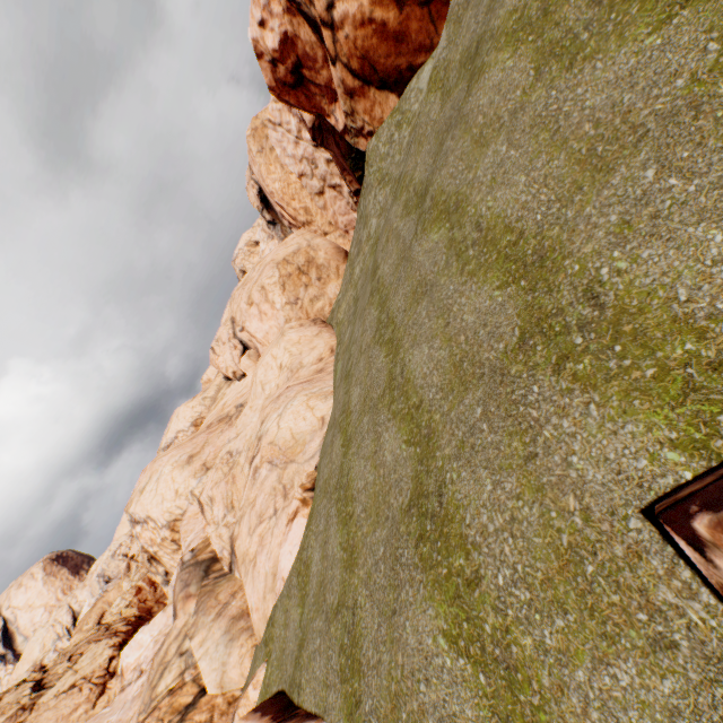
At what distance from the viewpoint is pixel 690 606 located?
2.43m

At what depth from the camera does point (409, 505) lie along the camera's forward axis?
5.72 metres

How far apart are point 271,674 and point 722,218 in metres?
13.0

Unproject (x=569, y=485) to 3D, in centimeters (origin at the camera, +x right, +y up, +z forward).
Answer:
(189, -112, 328)

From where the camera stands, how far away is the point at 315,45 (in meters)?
22.6

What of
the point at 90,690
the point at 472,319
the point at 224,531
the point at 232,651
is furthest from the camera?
the point at 90,690

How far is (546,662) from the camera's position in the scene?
3104 millimetres

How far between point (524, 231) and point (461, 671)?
5367mm

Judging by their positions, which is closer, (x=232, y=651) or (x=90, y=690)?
(x=232, y=651)

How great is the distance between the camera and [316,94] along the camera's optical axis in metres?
26.8

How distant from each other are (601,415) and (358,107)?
2602cm

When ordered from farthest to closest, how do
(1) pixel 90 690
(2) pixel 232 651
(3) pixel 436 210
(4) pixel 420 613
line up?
(1) pixel 90 690, (2) pixel 232 651, (3) pixel 436 210, (4) pixel 420 613

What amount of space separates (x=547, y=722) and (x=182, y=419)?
52323 mm

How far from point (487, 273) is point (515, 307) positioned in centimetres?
106

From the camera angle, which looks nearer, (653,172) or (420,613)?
(653,172)

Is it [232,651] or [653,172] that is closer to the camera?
[653,172]

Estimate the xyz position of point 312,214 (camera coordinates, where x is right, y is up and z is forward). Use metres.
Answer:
(-9.05, 27.15, 66.56)

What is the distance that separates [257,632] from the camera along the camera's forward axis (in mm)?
12273

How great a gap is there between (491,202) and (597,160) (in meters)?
1.94

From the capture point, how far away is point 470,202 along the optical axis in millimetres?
6727

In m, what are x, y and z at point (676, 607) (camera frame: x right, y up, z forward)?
(2.16, -1.69, 2.48)

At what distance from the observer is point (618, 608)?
2729 mm

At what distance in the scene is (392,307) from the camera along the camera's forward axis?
32.2ft
